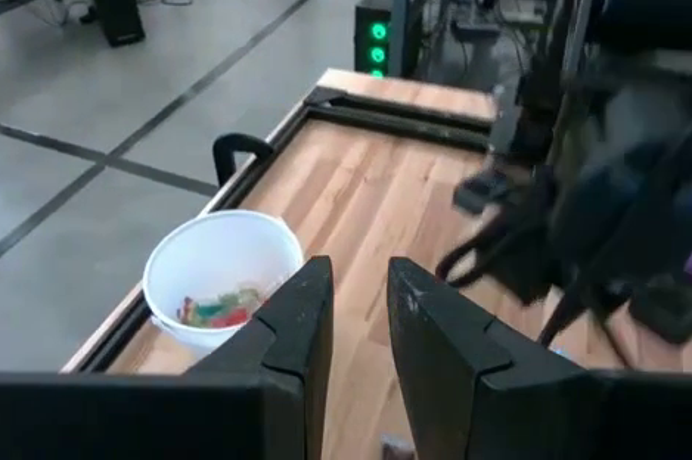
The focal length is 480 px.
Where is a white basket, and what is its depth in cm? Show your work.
Position in the image: (230, 251)
Opposite edges: (158, 326), (269, 216)
Apparent span = √((269 - 158)² + (326 - 216)²) = 156 px
Real span ≈ 15.1 cm
Distance = focal length × real span / apparent span = 480 × 15.1 / 156 = 46.5 cm
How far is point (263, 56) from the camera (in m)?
3.062
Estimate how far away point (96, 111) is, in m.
2.646
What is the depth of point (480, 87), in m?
2.407
